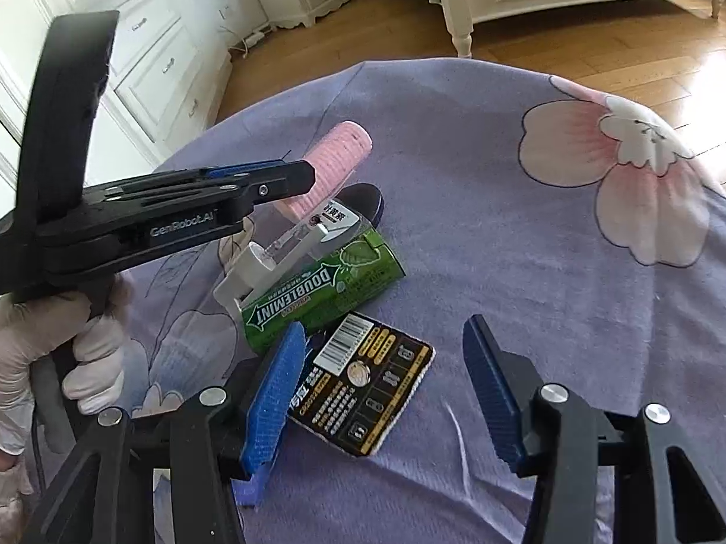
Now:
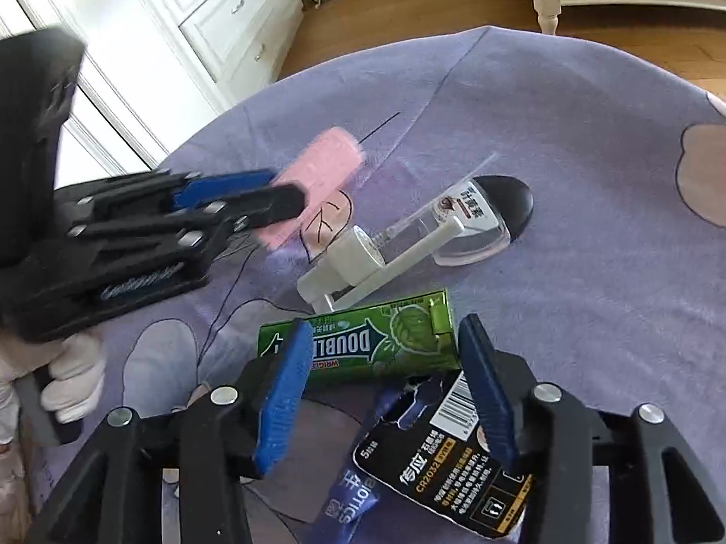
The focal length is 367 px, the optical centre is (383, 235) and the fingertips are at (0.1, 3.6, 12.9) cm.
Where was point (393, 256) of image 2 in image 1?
[279, 260]
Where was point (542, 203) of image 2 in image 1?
[396, 199]
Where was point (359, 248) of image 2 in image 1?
[254, 259]
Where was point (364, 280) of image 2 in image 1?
[260, 282]
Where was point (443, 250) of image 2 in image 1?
[316, 249]
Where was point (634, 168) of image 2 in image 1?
[477, 155]
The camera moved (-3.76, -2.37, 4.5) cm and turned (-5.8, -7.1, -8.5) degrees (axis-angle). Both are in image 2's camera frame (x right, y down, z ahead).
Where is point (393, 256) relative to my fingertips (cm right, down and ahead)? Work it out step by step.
In image 1: (279, 260)
Lens distortion: small
With the camera's turn undone = (279, 260) rotated by (5.8, 7.1, 8.5) degrees = (327, 211)
Parallax in x = 327 − 393 = -66 px
Pixels from centre = 327 − 383 = -56 px
Depth = (focal length × move right − pixels from centre × move ahead) ÷ parallax = (367 × (-3.76) − (-56) × 4.5) ÷ (-66) = (-1379.92 − (-252)) ÷ (-66) = -1127.92 ÷ (-66) = 17.1 cm
Right of the camera = (x − centre x) × depth ÷ focal length = (393 − 383) × 17.1 ÷ 367 = 0.5 cm
Down from the camera = (y − centre y) × depth ÷ focal length = (256 − 235) × 17.1 ÷ 367 = 1.0 cm
From the fingertips = (right, down, depth) − fingertips = (0.5, 1.0, 17.1) − (0.1, 3.6, 12.9) = (0.4, -2.6, 4.2) cm
Would closing now pinch that exact spot? no
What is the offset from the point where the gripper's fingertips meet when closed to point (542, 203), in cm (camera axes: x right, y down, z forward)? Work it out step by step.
In image 1: (396, 199)
Lens distortion: too large to triangulate
Depth by eye ≈ 16.4 cm
Right of the camera ≈ 7.7 cm
Down from the camera ≈ -1.6 cm
From the fingertips = (right, down, depth) − fingertips = (7.7, -1.6, 16.4) − (0.1, 3.6, 12.9) = (7.6, -5.2, 3.5) cm
Would closing now pinch that exact spot? no
